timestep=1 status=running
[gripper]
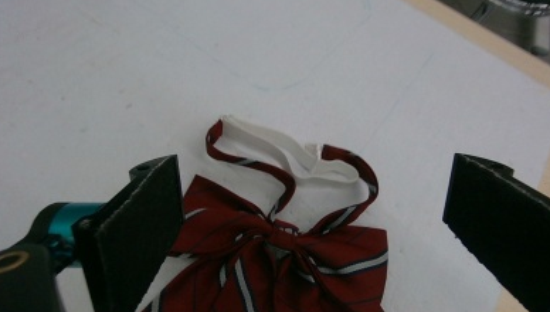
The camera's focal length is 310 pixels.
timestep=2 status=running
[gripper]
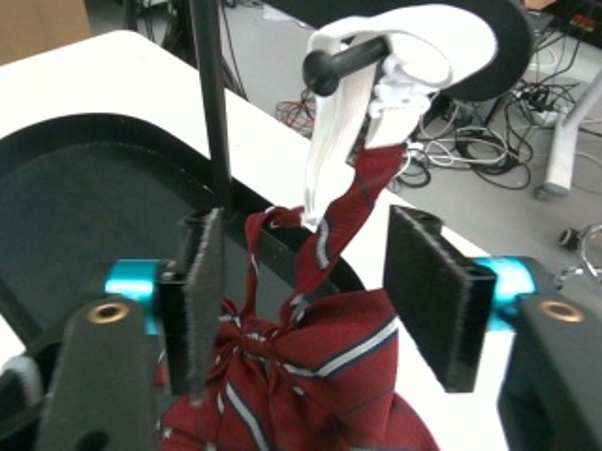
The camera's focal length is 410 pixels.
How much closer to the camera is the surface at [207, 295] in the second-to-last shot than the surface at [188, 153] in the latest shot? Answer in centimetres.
13.1 centimeters.
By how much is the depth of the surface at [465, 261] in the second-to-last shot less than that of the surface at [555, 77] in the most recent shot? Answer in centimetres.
178.7 centimeters.
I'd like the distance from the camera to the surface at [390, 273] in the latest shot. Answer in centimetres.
12.0 centimeters.
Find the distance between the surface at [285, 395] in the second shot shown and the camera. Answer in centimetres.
20.2 centimeters.
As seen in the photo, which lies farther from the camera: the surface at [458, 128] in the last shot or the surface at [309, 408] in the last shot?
The surface at [458, 128] in the last shot.
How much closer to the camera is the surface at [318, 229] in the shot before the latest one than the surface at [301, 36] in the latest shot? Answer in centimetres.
186.1 centimeters.
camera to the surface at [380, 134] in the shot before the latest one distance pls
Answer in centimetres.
23.8 centimeters.
